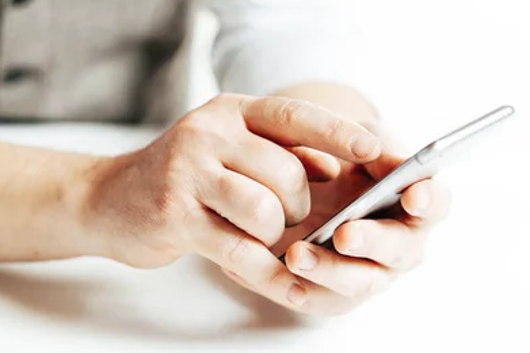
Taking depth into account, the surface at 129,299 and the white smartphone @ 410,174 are 7.6 inches apart.
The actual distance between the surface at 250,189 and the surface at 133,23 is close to 15.6 inches.
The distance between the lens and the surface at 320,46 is 39.8 inches.
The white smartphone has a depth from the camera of 29.4 inches.
